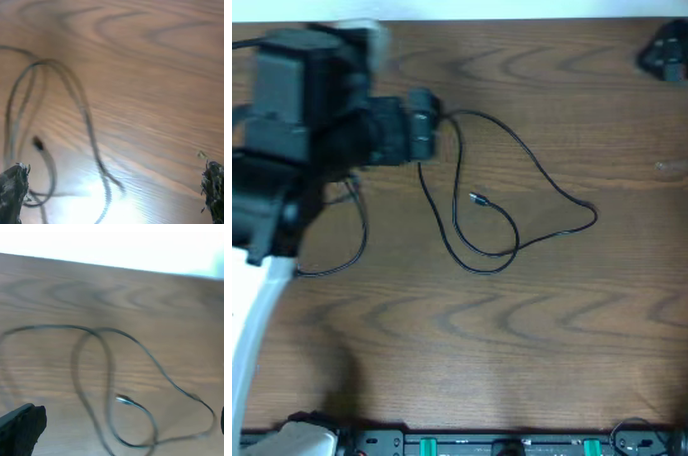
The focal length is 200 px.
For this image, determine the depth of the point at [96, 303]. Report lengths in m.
Around 0.520 m
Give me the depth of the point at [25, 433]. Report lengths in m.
Around 0.091 m
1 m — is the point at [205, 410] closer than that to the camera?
Yes
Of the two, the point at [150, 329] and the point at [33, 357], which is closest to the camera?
The point at [33, 357]
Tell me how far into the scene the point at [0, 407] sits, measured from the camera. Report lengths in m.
Around 0.397 m
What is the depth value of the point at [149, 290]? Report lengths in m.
Around 0.573 m
